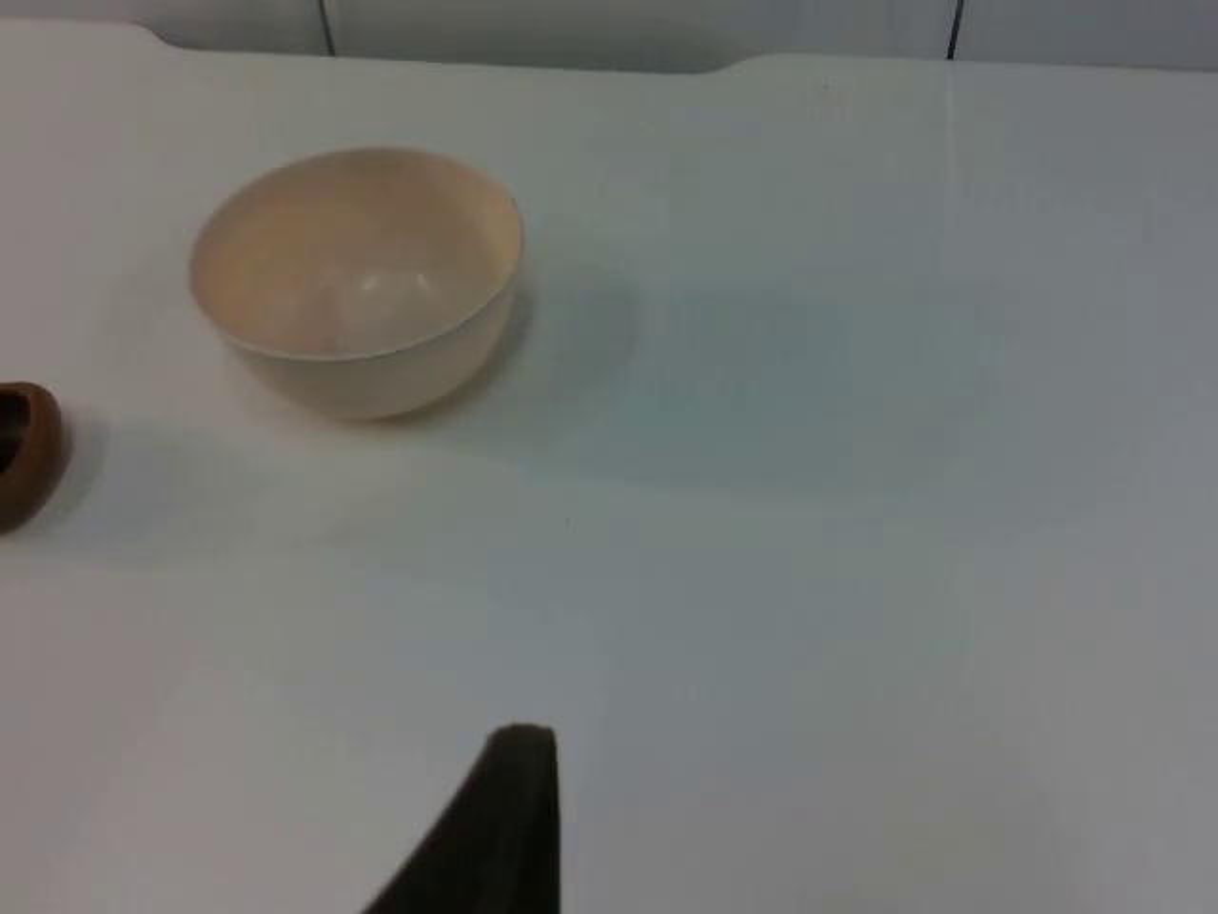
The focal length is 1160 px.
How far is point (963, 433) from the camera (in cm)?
51.9
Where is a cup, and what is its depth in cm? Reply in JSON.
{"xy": [29, 452], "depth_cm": 50.6}
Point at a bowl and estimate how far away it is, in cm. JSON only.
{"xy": [358, 280], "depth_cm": 58.5}
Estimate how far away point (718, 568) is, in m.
0.48
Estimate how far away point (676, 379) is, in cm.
54.8
